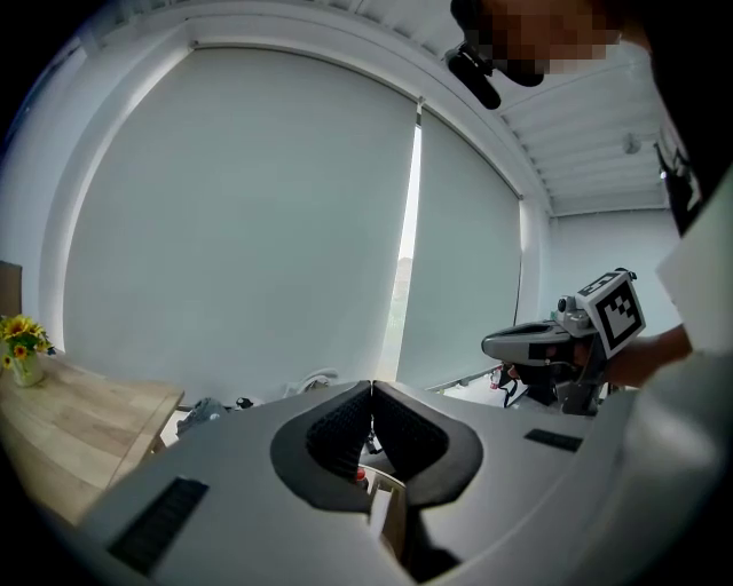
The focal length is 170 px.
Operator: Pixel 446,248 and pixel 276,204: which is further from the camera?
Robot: Pixel 446,248
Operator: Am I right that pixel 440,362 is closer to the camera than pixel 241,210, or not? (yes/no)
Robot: No
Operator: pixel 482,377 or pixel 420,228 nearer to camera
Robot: Pixel 420,228
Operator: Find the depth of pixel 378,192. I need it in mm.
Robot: 795 millimeters
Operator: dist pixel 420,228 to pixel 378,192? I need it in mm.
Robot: 297 millimeters
